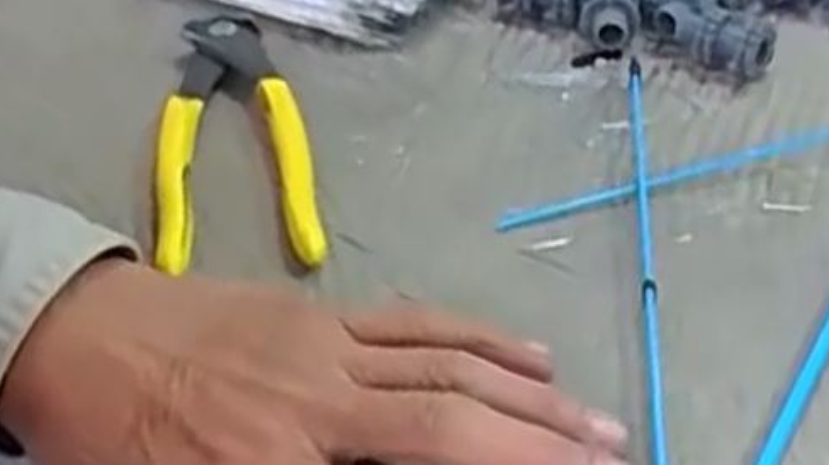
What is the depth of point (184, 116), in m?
0.436
